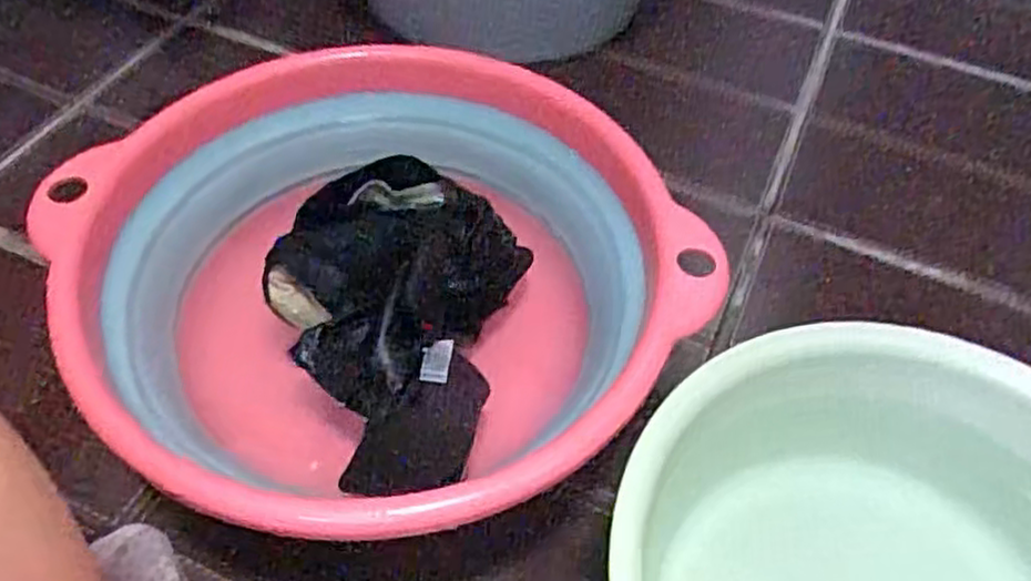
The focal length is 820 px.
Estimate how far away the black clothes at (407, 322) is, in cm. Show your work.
Edges: (398, 154), (398, 494)
Actual size ~ 21.3 cm
Size in the image = 494 - 154 = 340 px
Depth = focal length * actual size / size in the image = 820 * 21.3 / 340 = 51.4 cm
